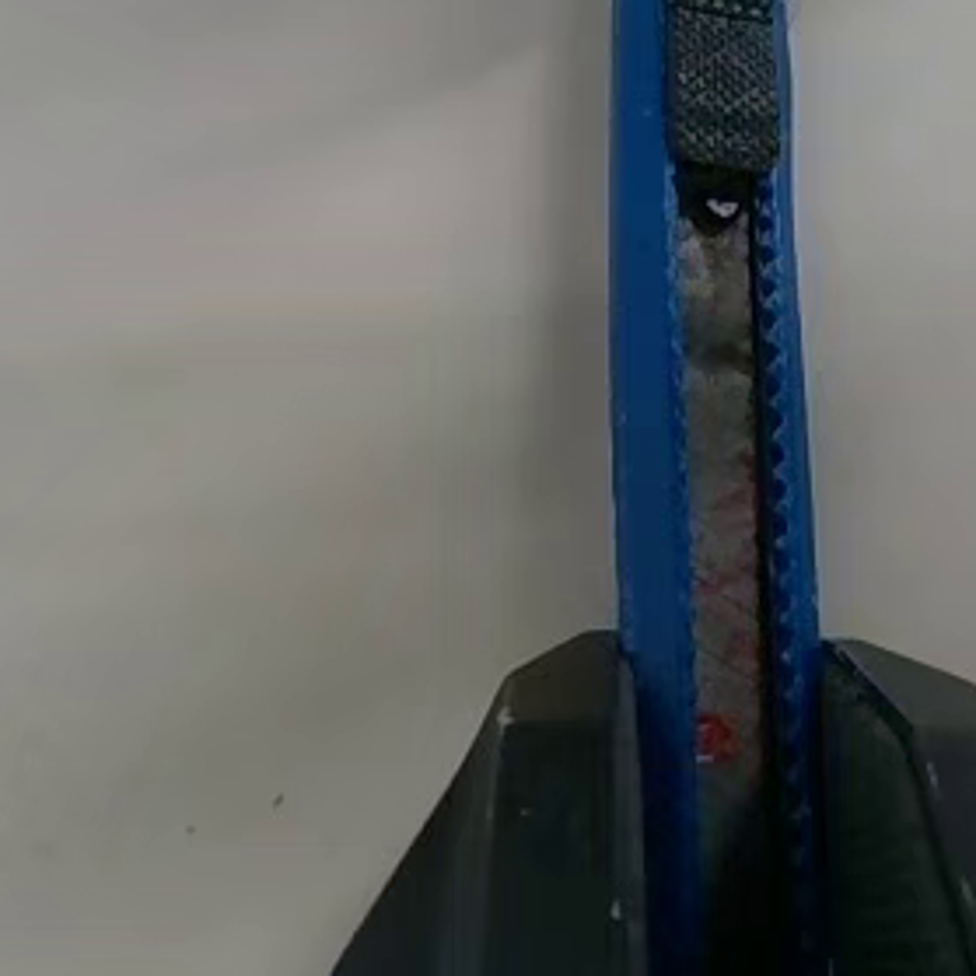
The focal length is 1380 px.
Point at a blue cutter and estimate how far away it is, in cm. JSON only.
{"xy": [715, 456], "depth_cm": 9.9}
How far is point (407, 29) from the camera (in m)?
0.113
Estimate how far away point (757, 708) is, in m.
0.095
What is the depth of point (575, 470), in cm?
10.3
